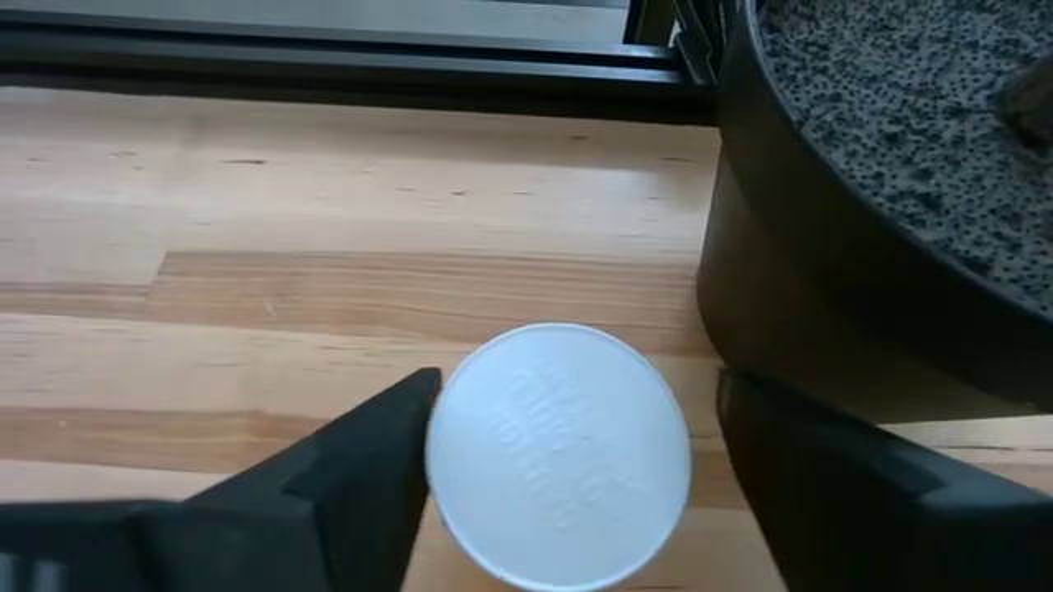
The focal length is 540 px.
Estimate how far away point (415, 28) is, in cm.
24.0
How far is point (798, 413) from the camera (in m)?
0.08
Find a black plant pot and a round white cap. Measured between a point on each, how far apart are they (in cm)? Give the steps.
Black plant pot: pixel (889, 247), depth ≈ 7.9 cm
Round white cap: pixel (561, 453), depth ≈ 9.1 cm
Difference in the image plane ≈ 5.9 cm
Depth difference = 9.1 − 7.9 = 1.2 cm
Distance = √(difference in the image plane² + depth difference²) = √(5.9² + 1.2²) = 6.0 cm
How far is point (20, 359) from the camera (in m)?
0.17
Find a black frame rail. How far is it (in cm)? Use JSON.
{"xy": [329, 66], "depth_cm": 20.6}
